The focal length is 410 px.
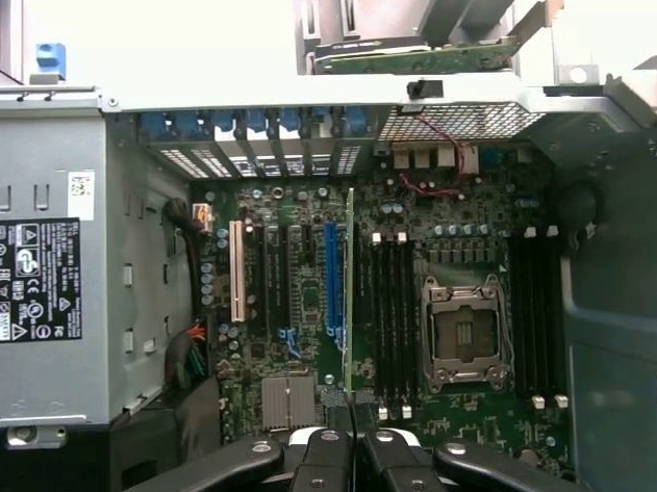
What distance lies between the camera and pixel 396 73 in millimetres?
340

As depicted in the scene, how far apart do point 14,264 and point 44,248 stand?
0.018 metres

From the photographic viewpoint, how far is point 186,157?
0.954 ft

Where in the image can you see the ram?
(349, 298)

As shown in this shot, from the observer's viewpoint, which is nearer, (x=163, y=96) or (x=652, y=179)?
(x=163, y=96)

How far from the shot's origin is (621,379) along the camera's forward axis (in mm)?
298

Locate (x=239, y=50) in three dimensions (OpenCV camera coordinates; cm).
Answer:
(-8.4, -18.7, 39.1)

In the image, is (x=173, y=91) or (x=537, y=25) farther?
(x=537, y=25)

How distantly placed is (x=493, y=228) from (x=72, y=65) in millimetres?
422

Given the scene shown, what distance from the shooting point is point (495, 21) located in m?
0.388

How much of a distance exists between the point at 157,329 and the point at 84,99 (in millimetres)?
151

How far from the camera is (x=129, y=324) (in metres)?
0.240

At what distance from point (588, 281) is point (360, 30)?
0.303 m

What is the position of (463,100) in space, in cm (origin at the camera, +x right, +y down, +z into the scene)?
(7.3, -7.9, 22.1)

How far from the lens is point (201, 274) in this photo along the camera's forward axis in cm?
35.6

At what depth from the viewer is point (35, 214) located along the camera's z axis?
0.214 m

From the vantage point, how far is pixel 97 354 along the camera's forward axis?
212 millimetres

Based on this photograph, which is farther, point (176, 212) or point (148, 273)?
point (176, 212)

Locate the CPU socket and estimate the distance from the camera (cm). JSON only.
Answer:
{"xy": [462, 329], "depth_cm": 36.0}
